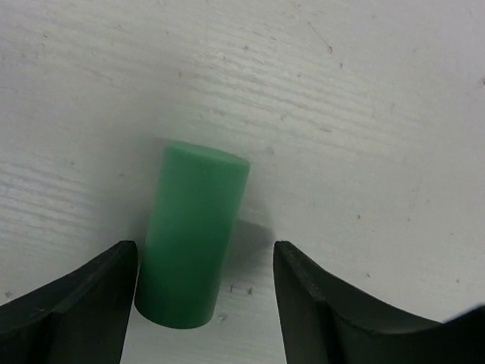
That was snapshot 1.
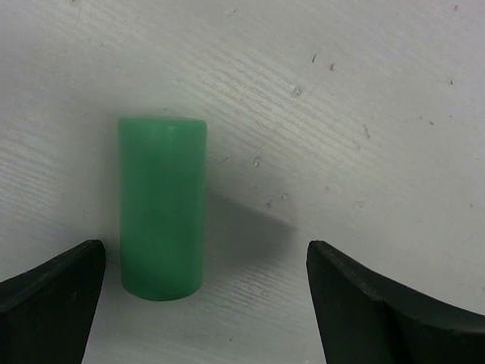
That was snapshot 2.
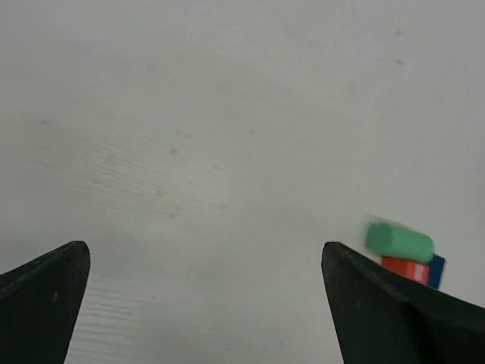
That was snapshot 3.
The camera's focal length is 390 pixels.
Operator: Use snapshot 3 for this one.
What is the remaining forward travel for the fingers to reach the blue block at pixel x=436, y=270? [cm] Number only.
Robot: 12.9
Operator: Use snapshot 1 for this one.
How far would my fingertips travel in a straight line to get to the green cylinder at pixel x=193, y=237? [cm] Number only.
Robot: 2.6
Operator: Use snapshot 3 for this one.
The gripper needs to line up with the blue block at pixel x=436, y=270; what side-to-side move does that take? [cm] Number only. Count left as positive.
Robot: -22.8
